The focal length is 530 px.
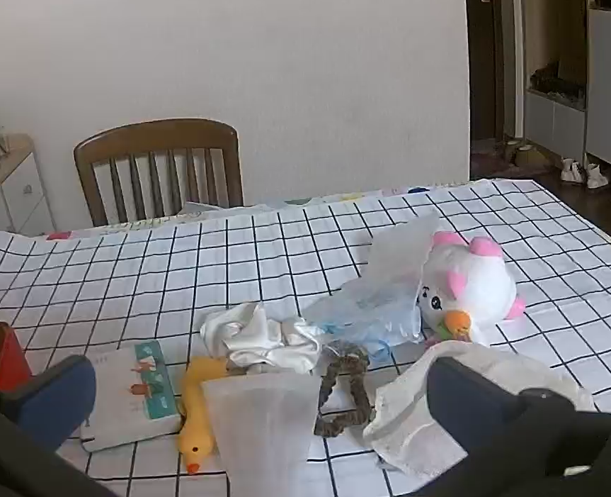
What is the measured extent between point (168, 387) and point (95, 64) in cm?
113.4

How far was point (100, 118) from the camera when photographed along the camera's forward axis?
4.414 ft

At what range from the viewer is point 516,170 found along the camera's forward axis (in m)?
2.854

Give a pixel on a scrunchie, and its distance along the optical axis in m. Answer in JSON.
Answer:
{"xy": [341, 390], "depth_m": 0.448}

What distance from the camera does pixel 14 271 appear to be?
687 mm

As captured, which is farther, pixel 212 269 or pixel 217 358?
pixel 212 269

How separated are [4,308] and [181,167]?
0.839 meters

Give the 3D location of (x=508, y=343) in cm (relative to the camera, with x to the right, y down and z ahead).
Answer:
(19.8, 9.2, 48.0)

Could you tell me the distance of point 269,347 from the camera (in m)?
0.459

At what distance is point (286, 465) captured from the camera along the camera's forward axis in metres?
0.352

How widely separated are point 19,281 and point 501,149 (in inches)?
119.37

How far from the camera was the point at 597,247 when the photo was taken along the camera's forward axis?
24.30 inches

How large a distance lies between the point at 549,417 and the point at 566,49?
11.232 ft

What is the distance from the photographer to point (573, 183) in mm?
2657

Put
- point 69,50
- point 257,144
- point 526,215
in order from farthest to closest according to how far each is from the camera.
point 257,144 > point 69,50 > point 526,215

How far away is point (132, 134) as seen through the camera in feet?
4.254

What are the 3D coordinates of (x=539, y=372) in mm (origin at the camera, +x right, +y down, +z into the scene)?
(193, 101, 393)

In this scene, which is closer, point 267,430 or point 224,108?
point 267,430
